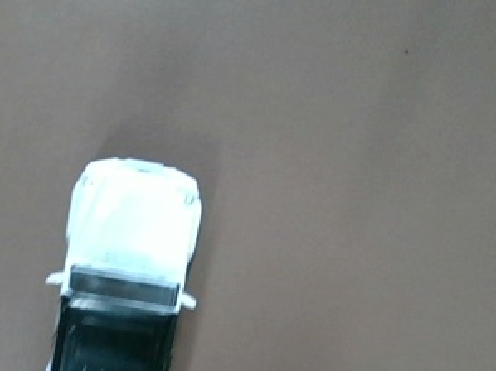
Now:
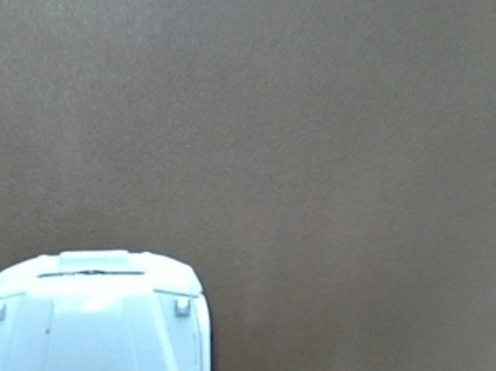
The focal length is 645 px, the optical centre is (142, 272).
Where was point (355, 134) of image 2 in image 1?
[287, 127]
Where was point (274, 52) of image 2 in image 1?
[253, 70]
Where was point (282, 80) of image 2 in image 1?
[254, 87]
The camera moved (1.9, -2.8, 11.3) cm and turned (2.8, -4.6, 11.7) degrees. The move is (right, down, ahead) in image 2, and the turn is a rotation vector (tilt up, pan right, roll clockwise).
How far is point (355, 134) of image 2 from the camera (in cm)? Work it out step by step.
Match in image 1: (287, 127)
Lens distortion: small
Corrected for the turn = (287, 127) rotated by (-2.8, 4.6, -11.7) degrees = (310, 125)
Parallax in x = 310 - 355 = -45 px
Pixels from centre = 310 - 142 = 168 px
Depth = (focal length · move right - pixels from centre · move ahead) / parallax = (645 · 1.9 - 168 · 11.3) / (-45) = (1225.5 - 1898.4) / (-45) = -672.9 / (-45) = 15.0 cm
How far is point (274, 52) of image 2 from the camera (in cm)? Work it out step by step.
Match in image 1: (253, 70)
Lens distortion: small
Corrected for the turn = (253, 70) rotated by (-2.8, 4.6, -11.7) degrees = (264, 78)
Parallax in y = 78 - 52 = 26 px
Pixels from centre = 78 - 272 = -194 px
Depth = (focal length · move down - pixels from centre · move ahead) / parallax = (645 · (-2.8) - (-194) · 11.3) / 26 = (-1806 - (-2192.2)) / 26 = 386.2 / 26 = 14.9 cm
